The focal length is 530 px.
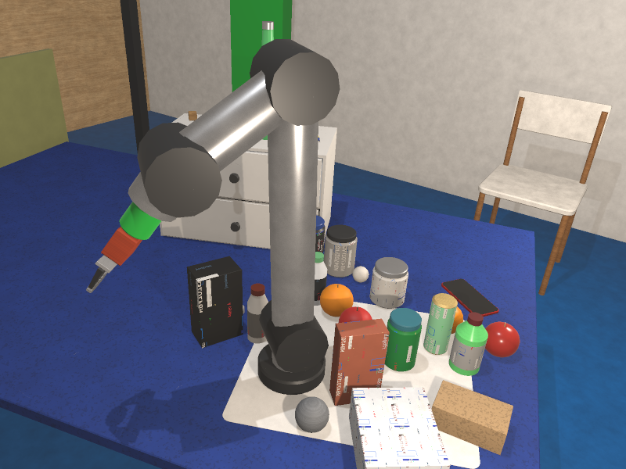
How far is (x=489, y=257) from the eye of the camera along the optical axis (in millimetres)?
1555

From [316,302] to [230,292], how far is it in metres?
0.260

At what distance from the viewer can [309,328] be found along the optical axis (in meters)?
0.981

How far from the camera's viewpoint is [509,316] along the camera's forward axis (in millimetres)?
1306

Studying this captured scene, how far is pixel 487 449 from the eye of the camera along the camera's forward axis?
94.7cm

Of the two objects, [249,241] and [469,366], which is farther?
[249,241]

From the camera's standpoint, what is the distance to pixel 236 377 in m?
1.076

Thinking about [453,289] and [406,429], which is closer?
[406,429]

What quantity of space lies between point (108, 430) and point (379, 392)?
0.490 m

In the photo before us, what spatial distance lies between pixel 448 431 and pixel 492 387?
17.5 cm

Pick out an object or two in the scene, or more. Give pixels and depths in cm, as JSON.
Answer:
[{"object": "can", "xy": [440, 324], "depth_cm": 112.1}, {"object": "box", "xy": [395, 430], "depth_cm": 88.2}, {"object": "bottle", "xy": [469, 345], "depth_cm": 107.7}, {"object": "jar", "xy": [389, 282], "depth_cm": 126.3}]

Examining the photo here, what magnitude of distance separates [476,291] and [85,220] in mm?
1174

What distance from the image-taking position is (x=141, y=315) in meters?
1.235

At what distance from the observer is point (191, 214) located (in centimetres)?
76.1

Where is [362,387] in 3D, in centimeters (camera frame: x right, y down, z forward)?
(9.5, 29.3, 101.2)

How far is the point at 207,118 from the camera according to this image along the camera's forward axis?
0.757 metres

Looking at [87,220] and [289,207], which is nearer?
[289,207]

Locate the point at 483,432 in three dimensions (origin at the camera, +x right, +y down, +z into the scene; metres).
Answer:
(0.301, 0.351, 0.935)
